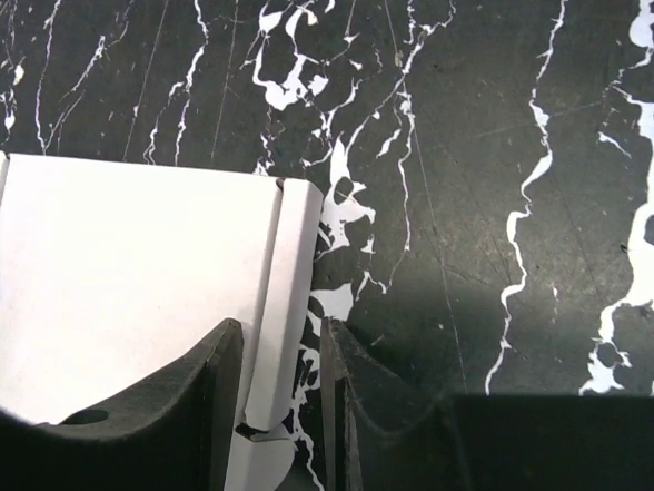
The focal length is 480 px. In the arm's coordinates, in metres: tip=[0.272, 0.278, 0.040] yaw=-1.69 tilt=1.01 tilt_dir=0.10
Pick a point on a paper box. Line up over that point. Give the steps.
Paper box: pixel (120, 267)
Spot straight below the gripper: (279, 329)
Error right in the picture ≈ -0.058 m
Error up in the picture ≈ 0.021 m
Picture right, in the arm's axes = (cos(yaw), sin(yaw)) = (cos(-1.69), sin(-1.69)) = (-0.119, -0.993)
Picture up, in the arm's axes = (-sin(yaw), cos(yaw)) = (0.993, -0.119)
Move = error right * picture right + error up * picture up = -0.058 * (-0.119, -0.993) + 0.021 * (0.993, -0.119) = (0.028, 0.055) m
Goal = tip + move = (0.272, 0.278) + (0.028, 0.055) = (0.300, 0.333) m
Length of the move = sqrt(0.028^2 + 0.055^2) = 0.062 m
Lined up already (within 0.02 m)? 0.062 >= 0.02, so no
